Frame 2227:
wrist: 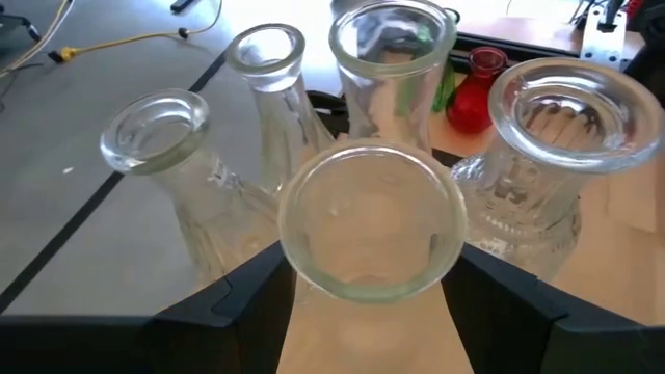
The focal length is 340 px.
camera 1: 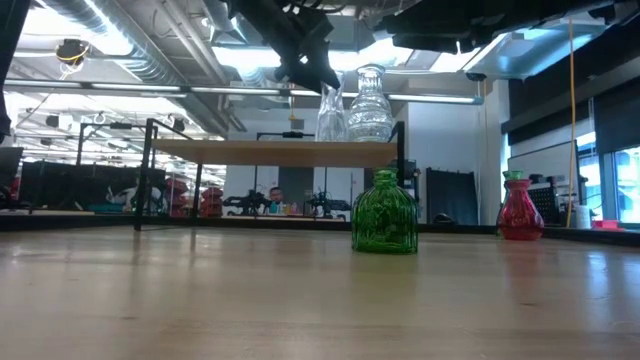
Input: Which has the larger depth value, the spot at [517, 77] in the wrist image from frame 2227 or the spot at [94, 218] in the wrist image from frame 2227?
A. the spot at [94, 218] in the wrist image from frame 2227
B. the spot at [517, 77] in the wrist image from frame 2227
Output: A
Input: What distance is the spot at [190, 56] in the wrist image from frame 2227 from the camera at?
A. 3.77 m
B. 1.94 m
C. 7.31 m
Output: B
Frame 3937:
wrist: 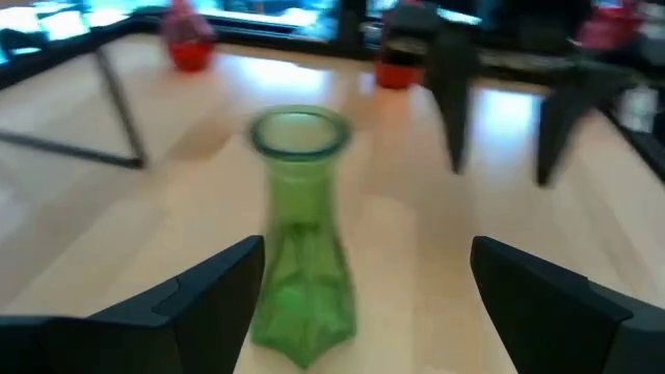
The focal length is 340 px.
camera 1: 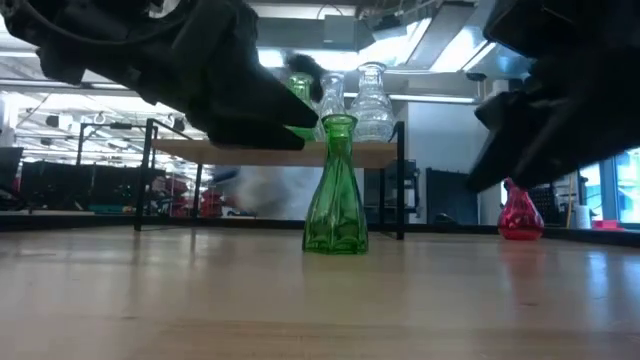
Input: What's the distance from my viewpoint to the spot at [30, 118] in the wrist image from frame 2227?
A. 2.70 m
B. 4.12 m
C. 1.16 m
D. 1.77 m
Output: D
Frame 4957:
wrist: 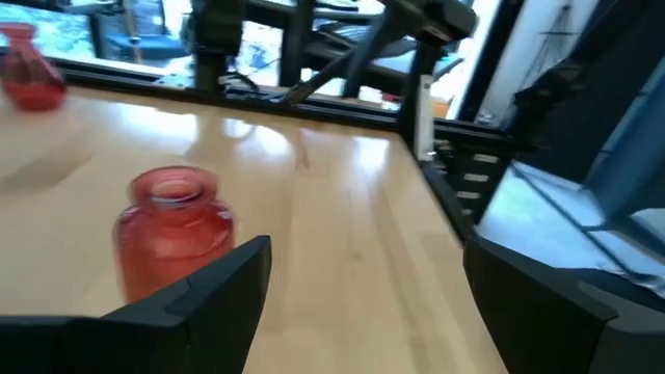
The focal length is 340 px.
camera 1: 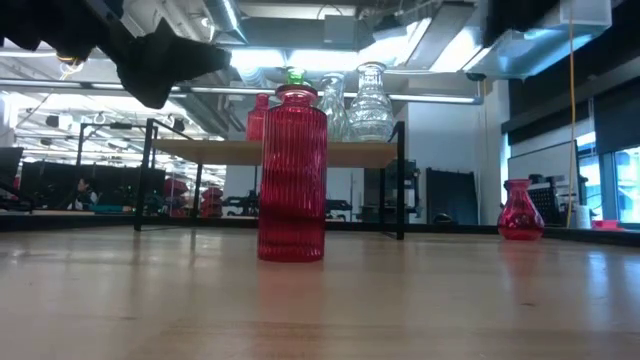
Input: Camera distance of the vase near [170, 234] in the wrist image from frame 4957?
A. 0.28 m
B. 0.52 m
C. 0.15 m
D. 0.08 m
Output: C
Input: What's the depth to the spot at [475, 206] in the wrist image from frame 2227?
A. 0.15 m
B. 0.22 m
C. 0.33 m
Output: A
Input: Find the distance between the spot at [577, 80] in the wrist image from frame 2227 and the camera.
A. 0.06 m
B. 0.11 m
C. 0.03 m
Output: B
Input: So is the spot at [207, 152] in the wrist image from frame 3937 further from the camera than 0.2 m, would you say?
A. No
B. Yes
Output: B
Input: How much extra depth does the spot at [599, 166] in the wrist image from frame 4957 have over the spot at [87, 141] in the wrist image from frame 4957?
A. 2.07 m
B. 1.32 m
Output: A
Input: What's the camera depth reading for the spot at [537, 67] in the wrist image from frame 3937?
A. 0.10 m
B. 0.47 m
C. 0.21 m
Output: C
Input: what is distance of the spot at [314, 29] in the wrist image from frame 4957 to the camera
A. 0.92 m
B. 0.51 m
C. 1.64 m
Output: A
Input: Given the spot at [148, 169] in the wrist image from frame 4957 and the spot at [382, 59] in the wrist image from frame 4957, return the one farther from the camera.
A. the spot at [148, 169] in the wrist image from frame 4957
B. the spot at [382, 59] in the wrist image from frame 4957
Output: B
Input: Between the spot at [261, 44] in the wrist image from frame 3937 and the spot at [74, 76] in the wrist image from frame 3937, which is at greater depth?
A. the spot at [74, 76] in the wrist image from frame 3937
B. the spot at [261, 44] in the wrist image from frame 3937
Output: B
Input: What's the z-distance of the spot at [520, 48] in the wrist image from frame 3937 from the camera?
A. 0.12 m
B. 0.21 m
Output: B
